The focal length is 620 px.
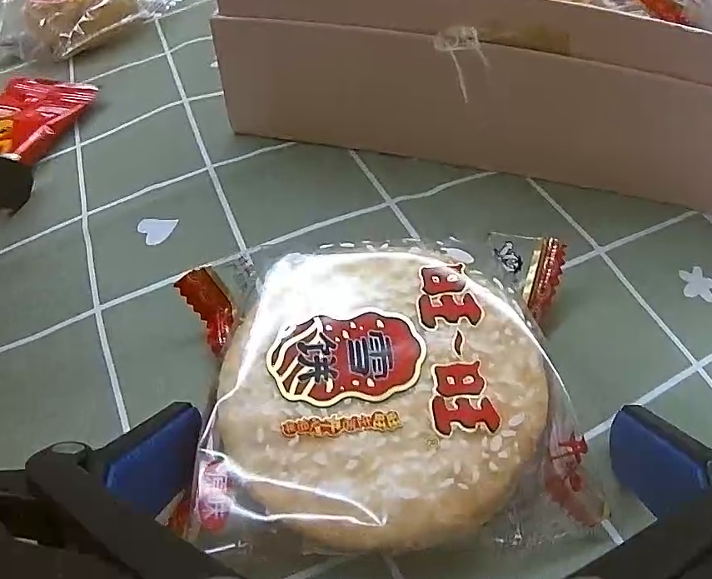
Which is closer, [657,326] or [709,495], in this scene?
[709,495]

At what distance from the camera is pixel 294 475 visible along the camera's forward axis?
0.391 ft

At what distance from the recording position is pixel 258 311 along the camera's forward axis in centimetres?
13.9

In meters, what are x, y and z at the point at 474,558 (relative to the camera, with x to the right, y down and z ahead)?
(0.023, 0.056, 0.118)

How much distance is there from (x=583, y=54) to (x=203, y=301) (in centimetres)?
13.0

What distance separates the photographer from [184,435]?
118mm

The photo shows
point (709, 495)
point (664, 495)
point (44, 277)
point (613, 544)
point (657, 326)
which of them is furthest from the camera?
point (44, 277)

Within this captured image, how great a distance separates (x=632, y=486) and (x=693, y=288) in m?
0.091

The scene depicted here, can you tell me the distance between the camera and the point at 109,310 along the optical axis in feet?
0.594

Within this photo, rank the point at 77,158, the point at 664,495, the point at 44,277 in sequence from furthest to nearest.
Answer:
the point at 77,158
the point at 44,277
the point at 664,495

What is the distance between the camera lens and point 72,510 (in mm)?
72

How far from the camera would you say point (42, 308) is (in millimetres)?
184

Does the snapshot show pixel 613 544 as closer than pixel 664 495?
No

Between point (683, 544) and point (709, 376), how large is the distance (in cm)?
11.0

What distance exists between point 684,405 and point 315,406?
10.0cm

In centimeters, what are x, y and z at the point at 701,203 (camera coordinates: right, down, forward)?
(11.9, -2.9, 19.0)

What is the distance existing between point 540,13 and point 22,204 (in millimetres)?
191

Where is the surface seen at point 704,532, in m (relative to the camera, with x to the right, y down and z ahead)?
(0.042, 0.030, 0.063)

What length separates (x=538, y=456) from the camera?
117 millimetres

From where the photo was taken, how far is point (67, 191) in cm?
21.8

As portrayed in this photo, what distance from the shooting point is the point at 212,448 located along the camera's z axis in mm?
121

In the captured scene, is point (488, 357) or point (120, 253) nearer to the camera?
point (488, 357)

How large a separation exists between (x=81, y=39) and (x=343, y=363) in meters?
0.241
